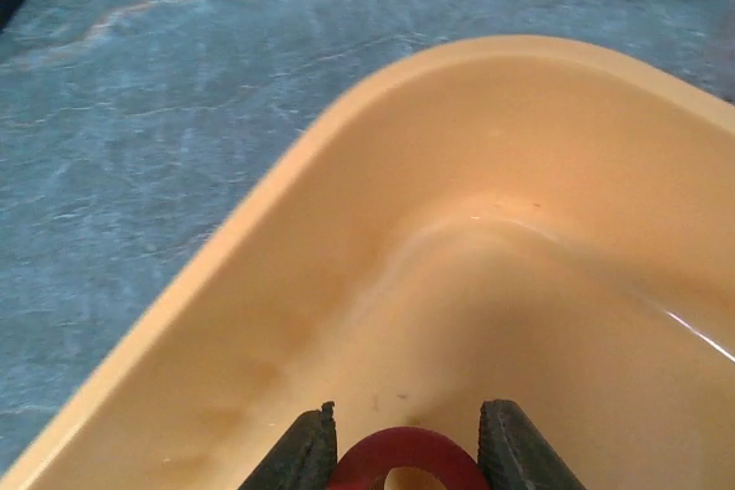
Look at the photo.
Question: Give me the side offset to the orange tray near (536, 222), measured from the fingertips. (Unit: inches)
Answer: 1.7 inches right

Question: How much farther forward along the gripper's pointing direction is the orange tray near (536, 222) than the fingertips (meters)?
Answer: 0.070 meters

